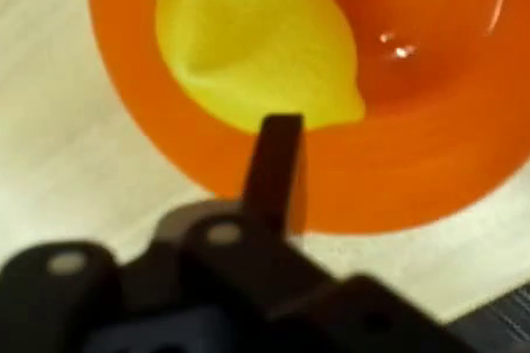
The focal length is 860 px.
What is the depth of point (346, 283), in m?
0.10
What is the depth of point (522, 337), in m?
1.52
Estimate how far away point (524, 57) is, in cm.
22.2
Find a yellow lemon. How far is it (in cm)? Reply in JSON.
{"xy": [248, 36], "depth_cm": 20.7}
